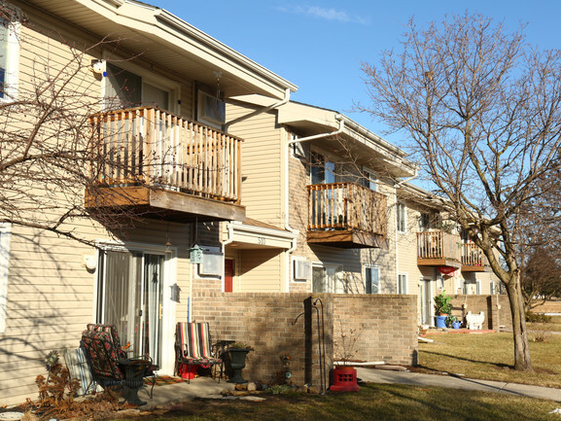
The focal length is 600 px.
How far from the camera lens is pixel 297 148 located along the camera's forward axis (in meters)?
15.5

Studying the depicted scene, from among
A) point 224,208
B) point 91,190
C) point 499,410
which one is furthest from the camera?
point 224,208

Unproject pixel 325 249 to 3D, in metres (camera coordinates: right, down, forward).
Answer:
(1.25, 1.09, 16.88)

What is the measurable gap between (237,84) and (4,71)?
4.92 meters

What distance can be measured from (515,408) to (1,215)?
7359 mm

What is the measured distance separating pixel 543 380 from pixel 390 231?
10.4 meters

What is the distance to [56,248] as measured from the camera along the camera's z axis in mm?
8495

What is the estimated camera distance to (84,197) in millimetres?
8700

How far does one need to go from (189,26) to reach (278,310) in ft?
16.0

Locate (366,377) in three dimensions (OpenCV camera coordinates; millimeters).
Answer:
(1578, 3085, 11139)

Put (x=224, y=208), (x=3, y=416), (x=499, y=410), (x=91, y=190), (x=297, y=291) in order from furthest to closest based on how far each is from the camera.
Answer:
(x=297, y=291) → (x=224, y=208) → (x=499, y=410) → (x=3, y=416) → (x=91, y=190)

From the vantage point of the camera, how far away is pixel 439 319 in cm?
2478

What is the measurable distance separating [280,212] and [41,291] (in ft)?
24.6

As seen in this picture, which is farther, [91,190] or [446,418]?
[446,418]

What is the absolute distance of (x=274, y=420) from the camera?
24.2ft

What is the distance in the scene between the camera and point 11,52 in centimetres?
813

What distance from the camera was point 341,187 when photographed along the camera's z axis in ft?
51.4

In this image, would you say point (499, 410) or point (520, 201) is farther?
point (520, 201)

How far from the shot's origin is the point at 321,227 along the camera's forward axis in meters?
15.7

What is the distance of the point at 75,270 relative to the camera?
8761 mm

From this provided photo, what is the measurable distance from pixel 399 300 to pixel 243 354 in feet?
14.4

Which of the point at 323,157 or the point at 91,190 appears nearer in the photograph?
the point at 91,190

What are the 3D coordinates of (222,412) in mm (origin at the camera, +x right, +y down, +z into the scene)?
(-755, 2618, 7810)
